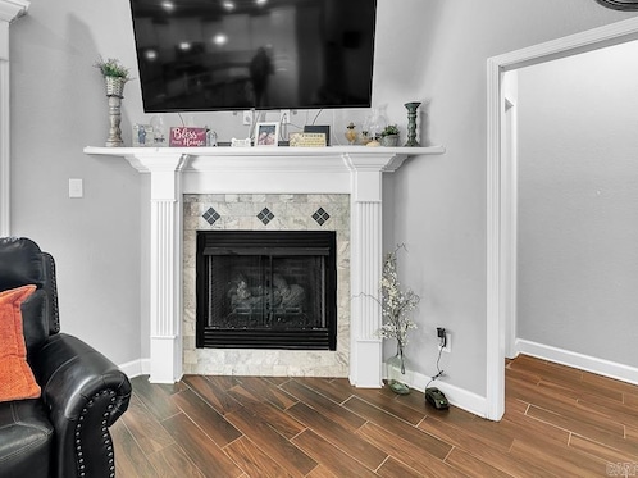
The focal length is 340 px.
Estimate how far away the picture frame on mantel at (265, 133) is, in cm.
232.2
